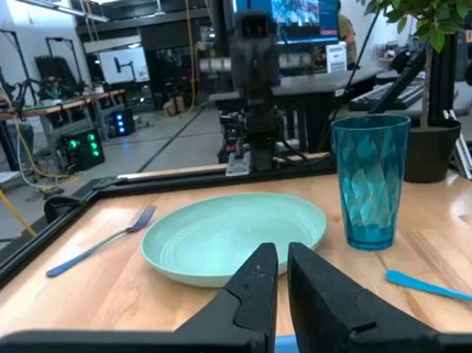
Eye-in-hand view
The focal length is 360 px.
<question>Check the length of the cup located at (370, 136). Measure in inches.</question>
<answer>It's 6.6 inches long.</answer>
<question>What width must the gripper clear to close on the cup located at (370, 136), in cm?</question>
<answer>About 7.0 centimeters.</answer>
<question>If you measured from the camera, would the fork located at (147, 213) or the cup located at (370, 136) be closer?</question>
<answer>The cup is closer.</answer>
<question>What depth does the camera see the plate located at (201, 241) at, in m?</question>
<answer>Roughly 0.514 meters from the viewpoint.</answer>
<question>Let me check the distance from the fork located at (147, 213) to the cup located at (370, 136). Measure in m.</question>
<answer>Close to 0.412 meters.</answer>
